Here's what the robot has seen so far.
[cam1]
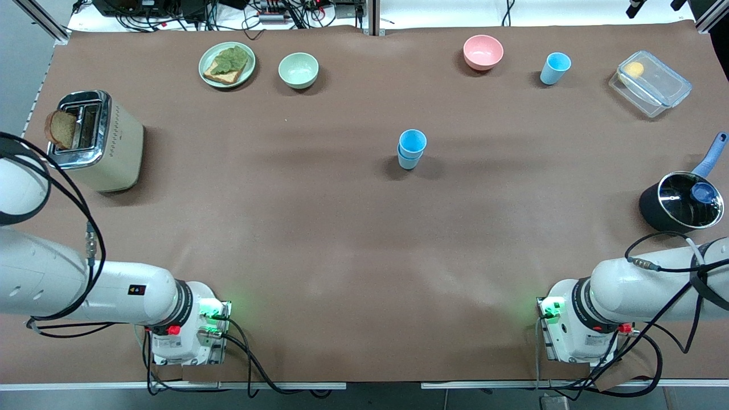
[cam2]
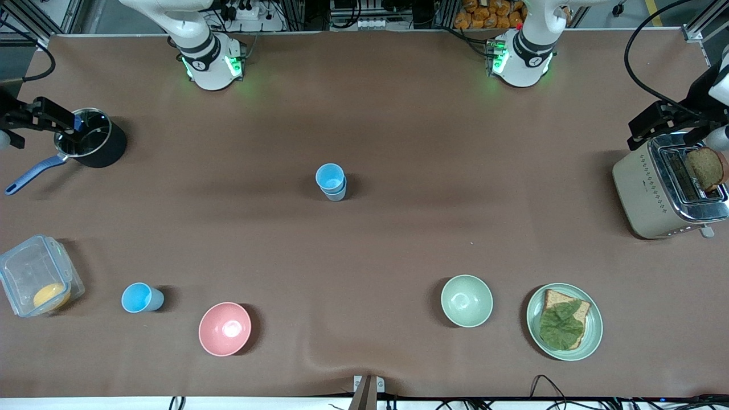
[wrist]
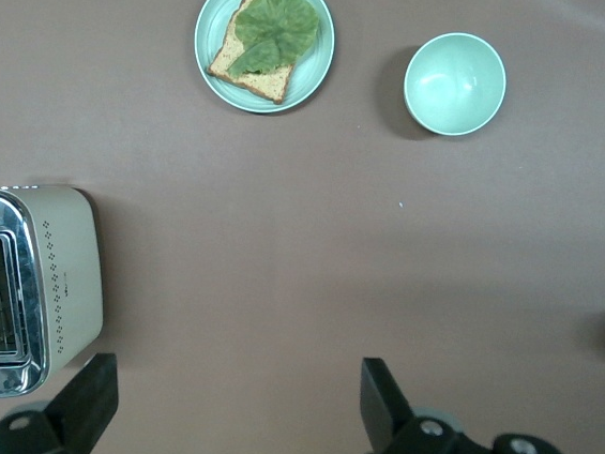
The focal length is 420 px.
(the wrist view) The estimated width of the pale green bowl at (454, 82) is 13.5 centimetres.
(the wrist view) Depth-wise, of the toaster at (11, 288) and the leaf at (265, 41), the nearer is the toaster.
